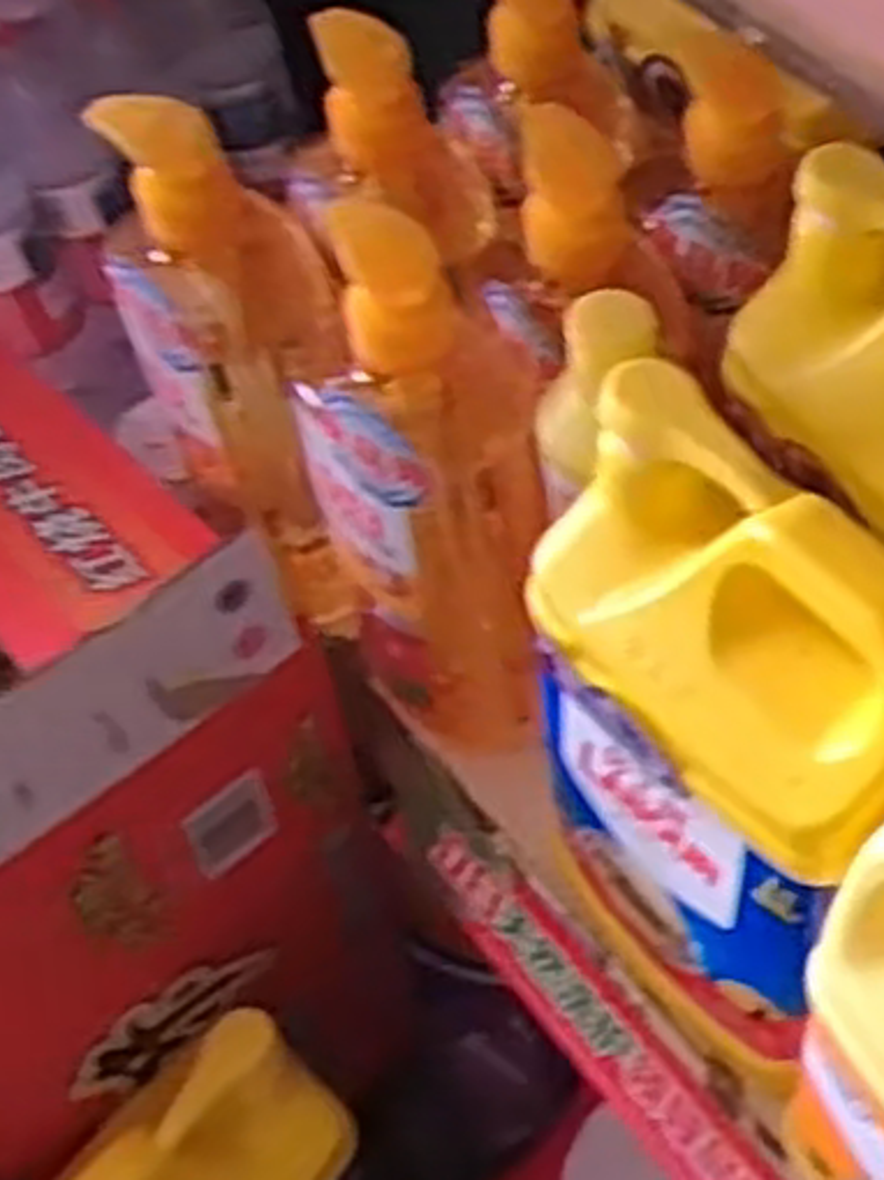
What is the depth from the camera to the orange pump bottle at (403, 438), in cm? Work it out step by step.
Edge pixels: (403, 211), (436, 730)
Real span parallel to the image plane ≈ 20.0 cm
Apparent span = √((436 − 403)² + (730 − 211)²) = 520 px
Focal length ≈ 1610 px
Distance = focal length × real span ÷ apparent span = 1610 × 20.0 ÷ 520 = 61.9 cm
